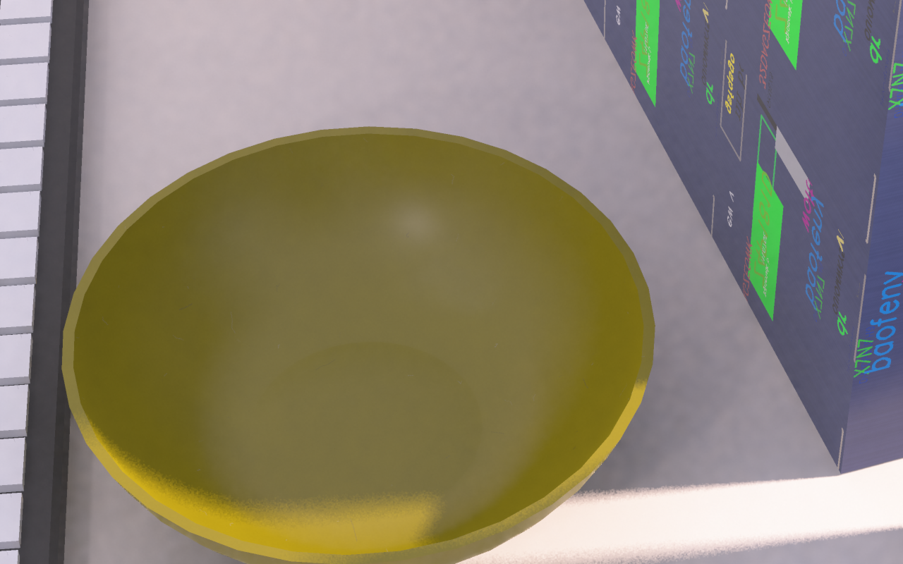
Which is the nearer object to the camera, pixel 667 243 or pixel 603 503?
pixel 603 503

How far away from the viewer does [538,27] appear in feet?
2.705

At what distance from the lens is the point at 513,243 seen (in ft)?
2.373

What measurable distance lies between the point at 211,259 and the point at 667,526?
5.88 inches

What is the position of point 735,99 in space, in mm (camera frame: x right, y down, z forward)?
(78, -50, 705)

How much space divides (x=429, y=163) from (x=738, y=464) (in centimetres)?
12.2

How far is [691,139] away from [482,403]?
107mm

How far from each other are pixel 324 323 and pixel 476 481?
0.237 ft

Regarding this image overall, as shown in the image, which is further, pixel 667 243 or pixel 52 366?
pixel 667 243

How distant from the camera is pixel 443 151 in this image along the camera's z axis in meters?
0.726

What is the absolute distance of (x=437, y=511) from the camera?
2.242 ft

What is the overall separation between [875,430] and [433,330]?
0.422ft

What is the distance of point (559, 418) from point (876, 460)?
0.283 ft

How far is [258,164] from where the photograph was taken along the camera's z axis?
725 mm

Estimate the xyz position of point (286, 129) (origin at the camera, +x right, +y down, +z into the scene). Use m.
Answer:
(-0.051, -0.047, 0.795)

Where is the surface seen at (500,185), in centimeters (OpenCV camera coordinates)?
(1.4, -2.7, 72.3)

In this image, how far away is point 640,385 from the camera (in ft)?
2.162

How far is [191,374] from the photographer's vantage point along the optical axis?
711 millimetres

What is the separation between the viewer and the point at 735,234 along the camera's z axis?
734mm

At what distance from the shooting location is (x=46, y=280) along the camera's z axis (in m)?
0.733
